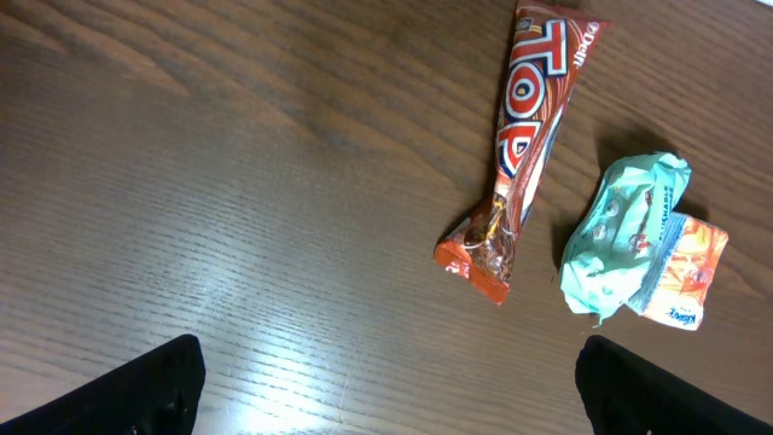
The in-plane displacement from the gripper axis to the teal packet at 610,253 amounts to 13.7 cm right and 5.3 cm down.
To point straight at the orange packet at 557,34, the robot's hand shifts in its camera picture up.
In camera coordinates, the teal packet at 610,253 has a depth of 24.1 cm.
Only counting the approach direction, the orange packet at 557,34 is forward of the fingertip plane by 16.7 cm.
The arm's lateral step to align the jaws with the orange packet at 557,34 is 9.3 cm right.
